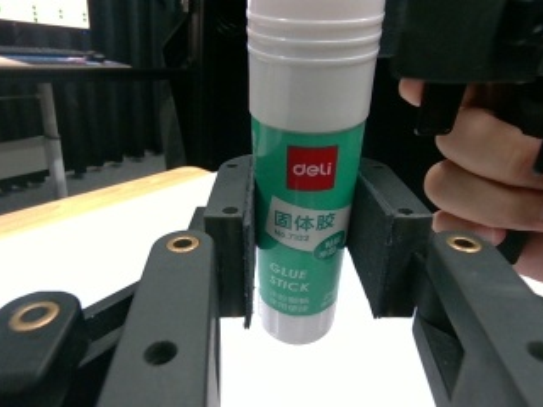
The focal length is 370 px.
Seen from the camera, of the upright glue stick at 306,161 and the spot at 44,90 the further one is the spot at 44,90.
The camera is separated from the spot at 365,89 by 8.2 cm.
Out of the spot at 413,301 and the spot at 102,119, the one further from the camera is the spot at 102,119.
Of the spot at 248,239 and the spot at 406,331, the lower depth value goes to the spot at 248,239.
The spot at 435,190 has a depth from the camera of 16.7 cm.
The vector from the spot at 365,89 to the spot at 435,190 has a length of 10.2 cm.
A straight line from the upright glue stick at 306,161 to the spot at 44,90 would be 174.8 cm long.
